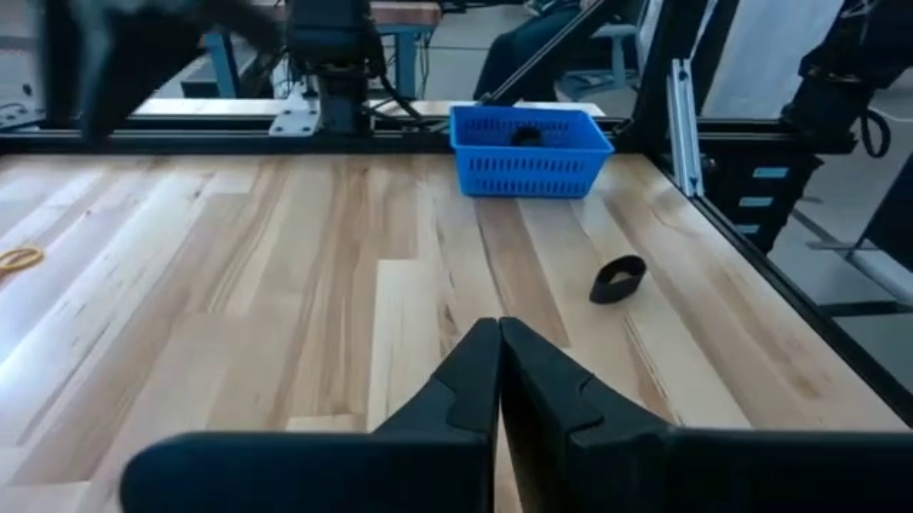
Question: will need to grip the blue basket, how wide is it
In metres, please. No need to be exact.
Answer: 0.14

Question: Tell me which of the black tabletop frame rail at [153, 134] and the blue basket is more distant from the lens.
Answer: black tabletop frame rail

